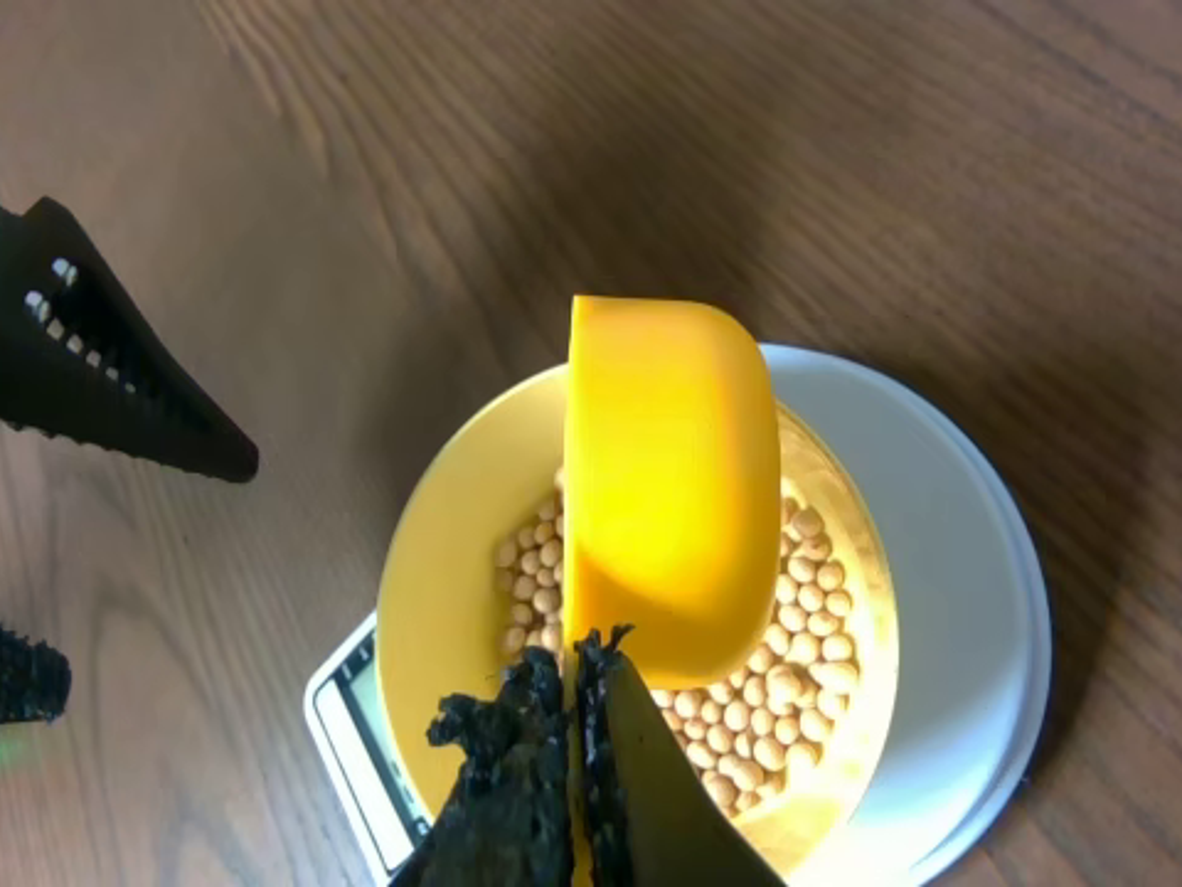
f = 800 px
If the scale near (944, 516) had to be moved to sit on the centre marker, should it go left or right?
left

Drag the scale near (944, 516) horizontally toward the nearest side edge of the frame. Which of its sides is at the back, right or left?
left

